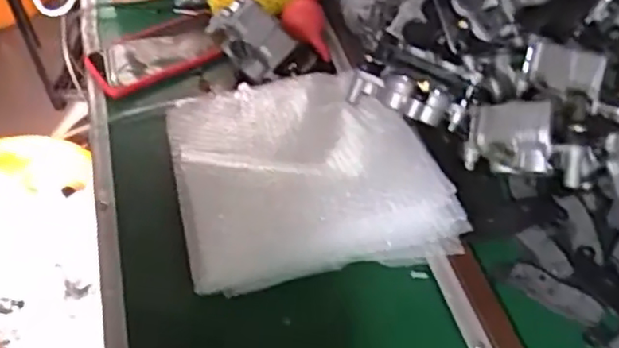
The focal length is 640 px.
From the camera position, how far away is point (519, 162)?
55.5cm

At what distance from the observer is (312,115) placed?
0.583 meters

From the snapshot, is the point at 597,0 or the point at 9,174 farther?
the point at 9,174

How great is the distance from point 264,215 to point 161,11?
370mm

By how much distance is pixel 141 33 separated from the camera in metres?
0.775

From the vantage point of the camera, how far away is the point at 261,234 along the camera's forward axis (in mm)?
504

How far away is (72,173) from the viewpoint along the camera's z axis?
3.999 ft

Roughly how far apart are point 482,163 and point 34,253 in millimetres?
867

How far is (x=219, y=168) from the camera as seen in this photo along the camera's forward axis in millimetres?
549

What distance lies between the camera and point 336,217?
502 mm

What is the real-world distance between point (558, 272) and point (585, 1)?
10.41 inches

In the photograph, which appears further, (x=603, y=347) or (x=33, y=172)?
(x=33, y=172)

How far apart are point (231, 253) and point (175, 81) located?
27.2 cm

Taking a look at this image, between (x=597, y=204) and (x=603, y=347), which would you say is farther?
(x=597, y=204)

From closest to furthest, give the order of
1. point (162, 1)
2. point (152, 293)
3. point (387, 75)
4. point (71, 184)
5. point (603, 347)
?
point (603, 347)
point (152, 293)
point (387, 75)
point (162, 1)
point (71, 184)

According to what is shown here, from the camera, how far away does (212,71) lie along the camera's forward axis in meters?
0.702

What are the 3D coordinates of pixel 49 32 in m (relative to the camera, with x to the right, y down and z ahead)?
(-0.657, -0.359, 1.621)

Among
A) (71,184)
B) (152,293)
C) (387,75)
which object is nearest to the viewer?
(152,293)

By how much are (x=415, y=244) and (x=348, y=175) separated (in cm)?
7.9

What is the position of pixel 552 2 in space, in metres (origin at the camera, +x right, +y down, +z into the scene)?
(0.225, -0.159, 0.593)

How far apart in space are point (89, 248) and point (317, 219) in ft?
2.401

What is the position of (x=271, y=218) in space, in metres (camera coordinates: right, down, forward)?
(-0.030, 0.036, 0.507)

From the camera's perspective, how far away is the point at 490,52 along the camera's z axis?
66.2 cm
